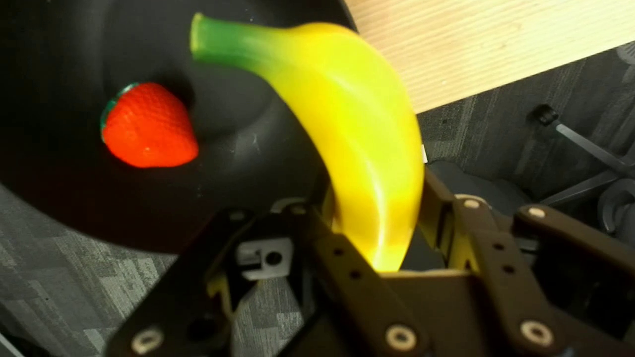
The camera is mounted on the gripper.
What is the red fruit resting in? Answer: A round black dish or pan
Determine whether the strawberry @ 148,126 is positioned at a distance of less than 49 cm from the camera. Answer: yes
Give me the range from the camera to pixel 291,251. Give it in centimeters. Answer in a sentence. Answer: Its depth is about 11.3 cm.
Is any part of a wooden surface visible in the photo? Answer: Yes, a light wooden surface is visible at the top right.
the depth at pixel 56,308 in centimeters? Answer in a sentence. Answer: That's 148.2 cm.
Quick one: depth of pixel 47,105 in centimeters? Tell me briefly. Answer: 21.7 cm.
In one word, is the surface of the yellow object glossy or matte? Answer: Glossy
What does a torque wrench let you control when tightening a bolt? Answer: How much turning force is applied
